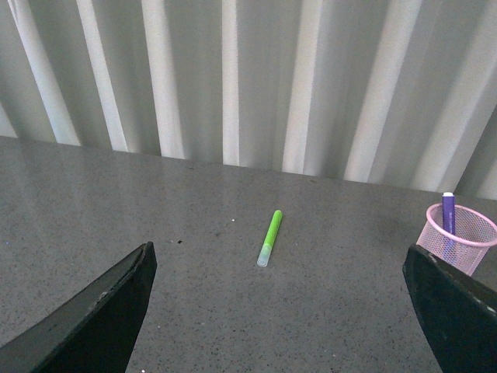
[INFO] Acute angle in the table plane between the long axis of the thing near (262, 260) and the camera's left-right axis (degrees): 74
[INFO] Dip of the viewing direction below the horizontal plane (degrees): 31
